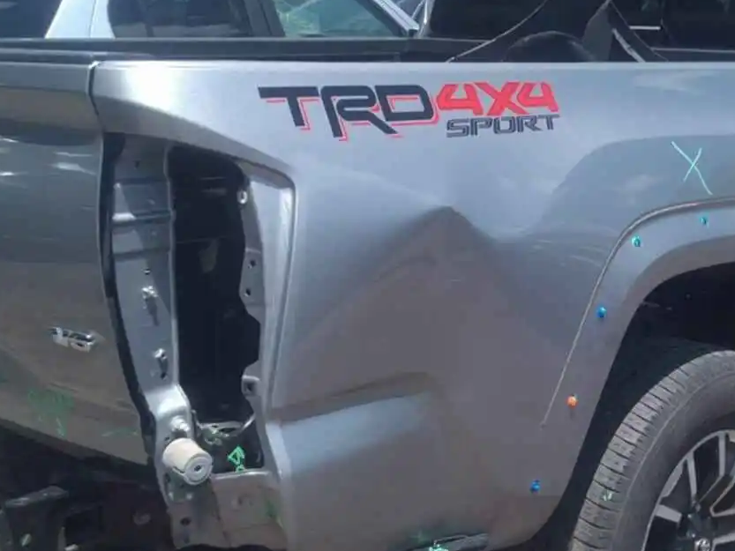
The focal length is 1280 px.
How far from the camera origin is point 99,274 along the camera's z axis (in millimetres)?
2209

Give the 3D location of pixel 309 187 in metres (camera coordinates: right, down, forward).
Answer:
(-0.09, -0.14, 2.14)

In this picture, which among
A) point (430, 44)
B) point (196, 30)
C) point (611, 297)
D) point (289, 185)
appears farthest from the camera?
point (196, 30)

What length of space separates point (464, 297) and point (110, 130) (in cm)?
69

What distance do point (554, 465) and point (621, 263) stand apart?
44 centimetres

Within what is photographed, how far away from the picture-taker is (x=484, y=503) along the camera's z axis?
8.16 ft

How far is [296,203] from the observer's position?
2126 mm

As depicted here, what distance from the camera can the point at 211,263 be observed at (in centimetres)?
236

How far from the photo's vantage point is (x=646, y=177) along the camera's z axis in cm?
271

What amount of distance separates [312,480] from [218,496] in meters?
0.16

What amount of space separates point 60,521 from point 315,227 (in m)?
0.82

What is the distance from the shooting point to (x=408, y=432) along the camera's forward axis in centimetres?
234

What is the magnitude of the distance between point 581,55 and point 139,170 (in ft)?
5.10

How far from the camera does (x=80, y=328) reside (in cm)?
229

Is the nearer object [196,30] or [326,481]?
[326,481]

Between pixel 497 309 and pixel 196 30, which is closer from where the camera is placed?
pixel 497 309

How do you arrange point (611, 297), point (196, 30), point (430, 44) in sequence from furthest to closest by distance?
point (196, 30)
point (430, 44)
point (611, 297)

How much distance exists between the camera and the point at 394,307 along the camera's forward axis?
225 cm

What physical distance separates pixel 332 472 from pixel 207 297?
40 centimetres

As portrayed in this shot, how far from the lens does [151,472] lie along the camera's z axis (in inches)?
93.2

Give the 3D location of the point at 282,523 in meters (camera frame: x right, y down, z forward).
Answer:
(-0.14, 0.42, 2.19)

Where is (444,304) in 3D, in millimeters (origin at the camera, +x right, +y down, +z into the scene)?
(140, 53, 2330)
